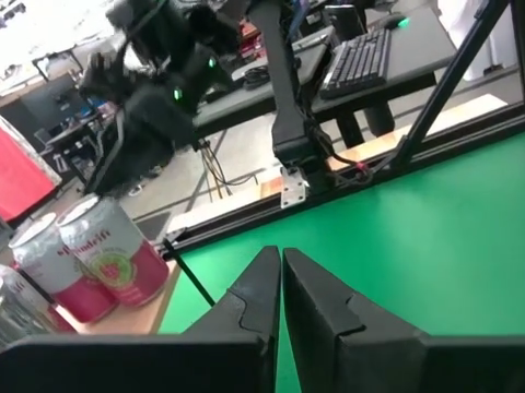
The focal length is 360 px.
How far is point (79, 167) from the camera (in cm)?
433.5
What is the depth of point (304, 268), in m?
0.089
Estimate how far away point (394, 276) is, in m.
0.452
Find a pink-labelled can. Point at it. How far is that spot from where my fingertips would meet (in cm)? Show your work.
Where the fingertips would meet: at (281, 261), depth ~ 11.0 cm
Pink-labelled can: at (103, 236), depth ~ 34.6 cm
Forward = object depth - fingertip depth = 34.6 - 11.0 = 23.6 cm
Right of the fingertips ~ -15.2 cm
Down from the fingertips ~ 1.7 cm
Straight-line distance = sqrt(forward**2 + right**2 + down**2) = sqrt(23.6**2 + (-15.2)**2 + 1.7**2) = 28.1 cm
